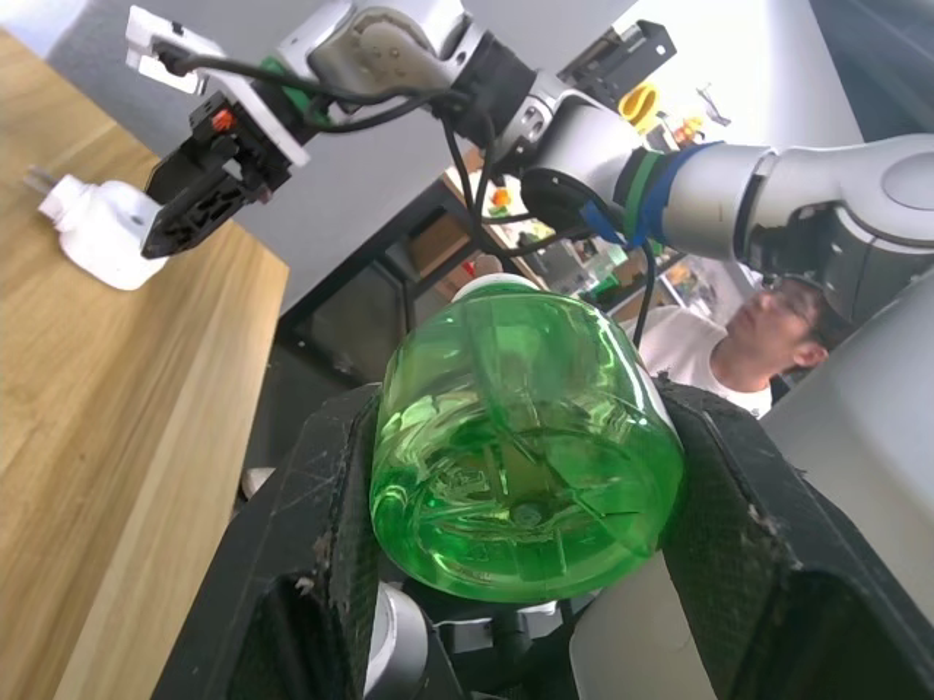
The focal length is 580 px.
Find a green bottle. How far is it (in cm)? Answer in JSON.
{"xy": [518, 445], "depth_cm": 7.1}
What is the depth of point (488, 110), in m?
0.327
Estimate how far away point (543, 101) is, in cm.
33.2
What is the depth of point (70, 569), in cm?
24.4
